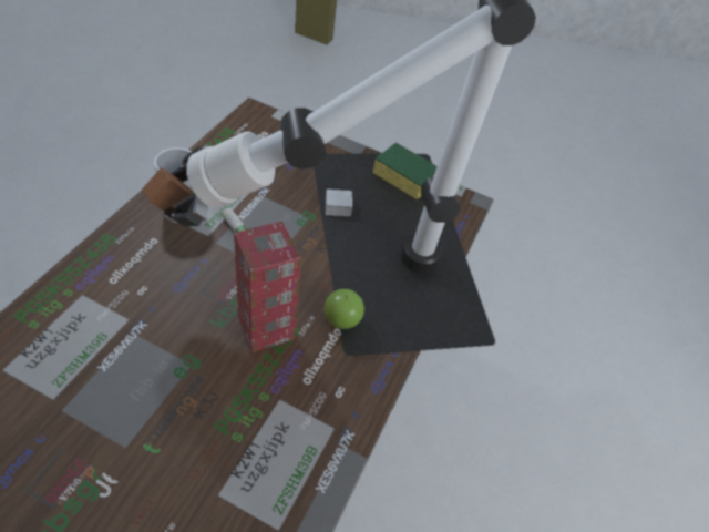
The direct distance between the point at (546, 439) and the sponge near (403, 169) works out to 111 centimetres.
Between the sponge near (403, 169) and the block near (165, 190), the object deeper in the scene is the sponge.
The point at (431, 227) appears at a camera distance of 93 centimetres.
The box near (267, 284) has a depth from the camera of 75 centimetres.
